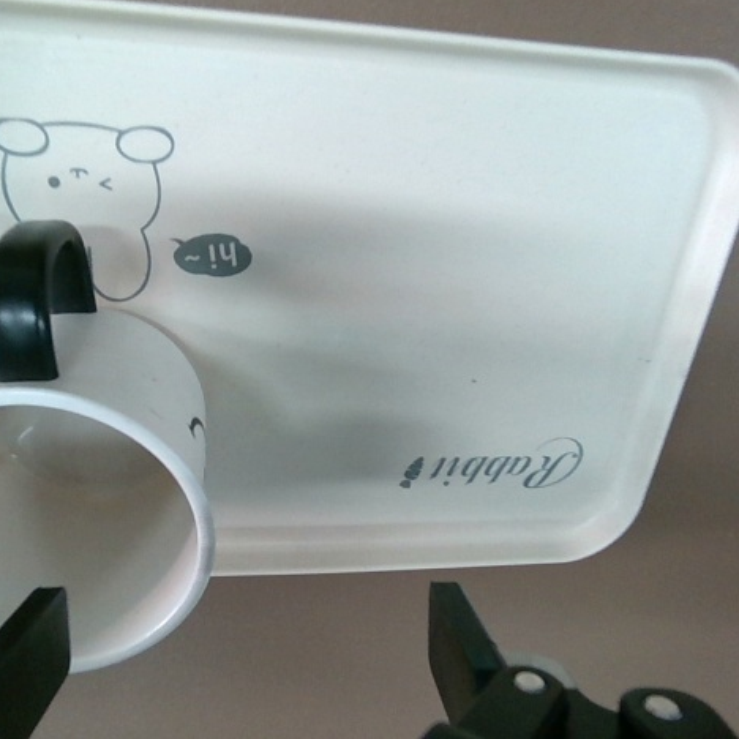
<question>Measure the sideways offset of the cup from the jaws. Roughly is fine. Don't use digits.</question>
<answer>Left nine centimetres</answer>
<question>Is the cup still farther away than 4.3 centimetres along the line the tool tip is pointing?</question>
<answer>Yep</answer>
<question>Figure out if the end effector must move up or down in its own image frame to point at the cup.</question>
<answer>Up</answer>
